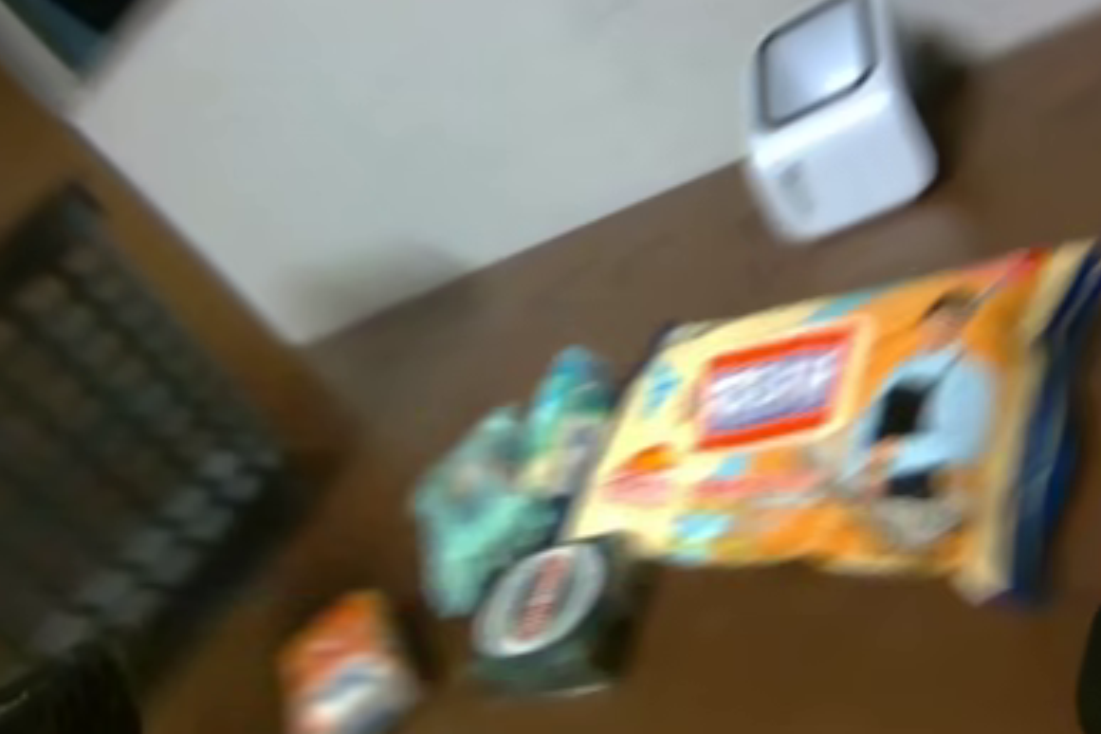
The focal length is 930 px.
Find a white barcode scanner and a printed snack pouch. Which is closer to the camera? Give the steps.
White barcode scanner: pixel (840, 163), depth ≈ 48.0 cm
Printed snack pouch: pixel (840, 433), depth ≈ 31.4 cm
Depths: 31.4 < 48.0
Closer to the camera: printed snack pouch
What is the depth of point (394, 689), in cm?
41.7
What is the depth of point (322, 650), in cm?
44.7
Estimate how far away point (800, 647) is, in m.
0.315
